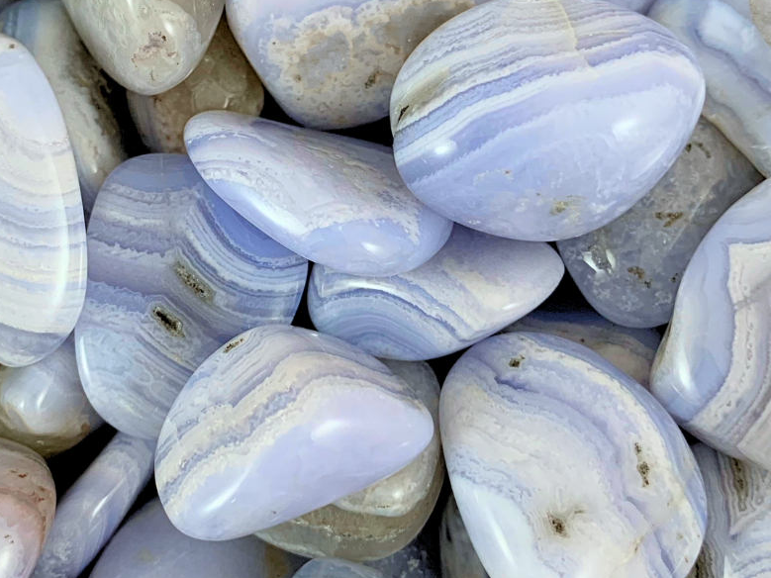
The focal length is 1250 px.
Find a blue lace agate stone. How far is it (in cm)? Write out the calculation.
Position in the image: (542, 115)
Endpoints: (395, 143), (703, 83)
Span in the image = sqrt((703 - 395)**2 + (143 - 83)**2) = 314 px
Real span ~ 2.7 cm
Depth = focal length * real span / span in the image = 1250 * 2.7 / 314 = 10.7 cm
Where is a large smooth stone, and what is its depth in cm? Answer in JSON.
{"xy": [4, 206], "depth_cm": 11.4}
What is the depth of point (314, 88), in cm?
12.1
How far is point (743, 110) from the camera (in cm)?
11.8
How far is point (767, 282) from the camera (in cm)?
11.2
